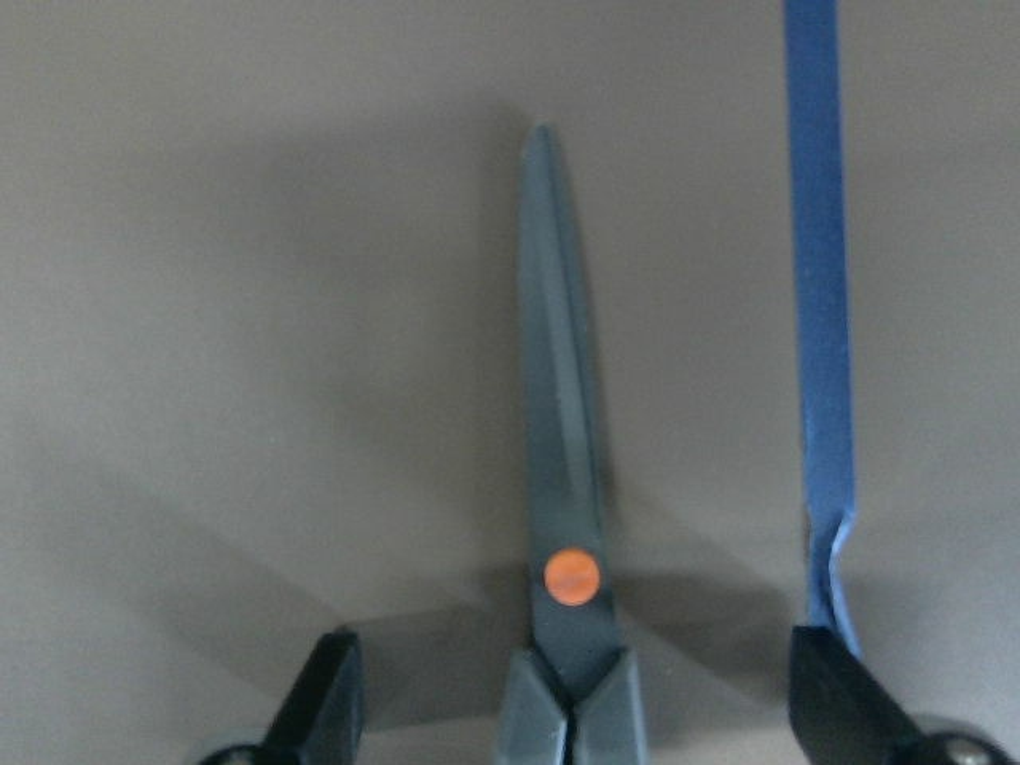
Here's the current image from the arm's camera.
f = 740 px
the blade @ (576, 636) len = 10.3 cm
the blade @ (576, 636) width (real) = 1.3 cm
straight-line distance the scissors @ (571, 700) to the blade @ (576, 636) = 1.2 cm
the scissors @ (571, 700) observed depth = 13.8 cm
